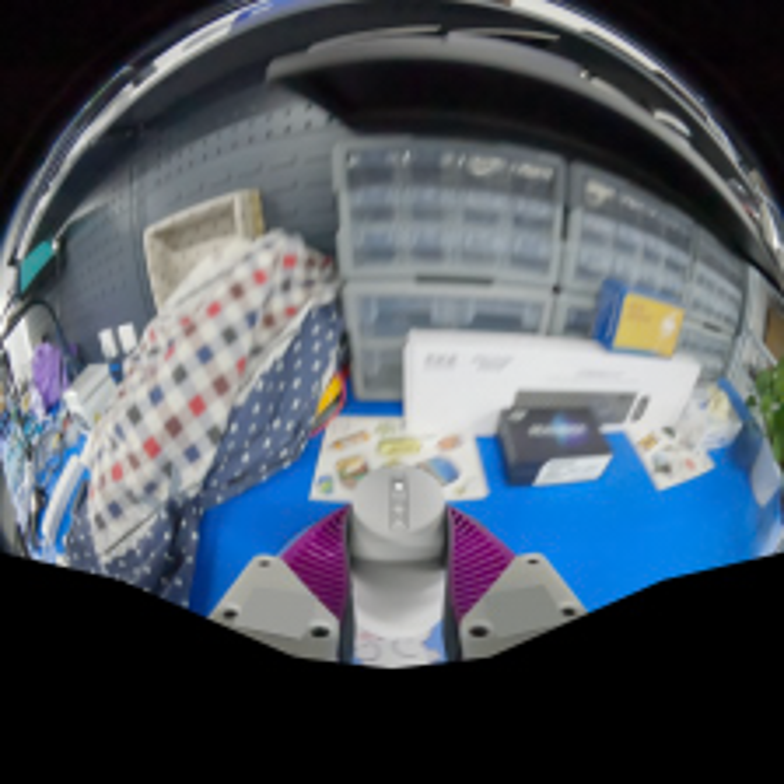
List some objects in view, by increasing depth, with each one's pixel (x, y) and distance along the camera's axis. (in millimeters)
1. checkered cloth: [201, 358]; 282 mm
2. black box: [540, 446]; 328 mm
3. navy polka dot cloth: [271, 428]; 340 mm
4. white keyboard box: [449, 379]; 370 mm
5. sticker sheet: [351, 449]; 406 mm

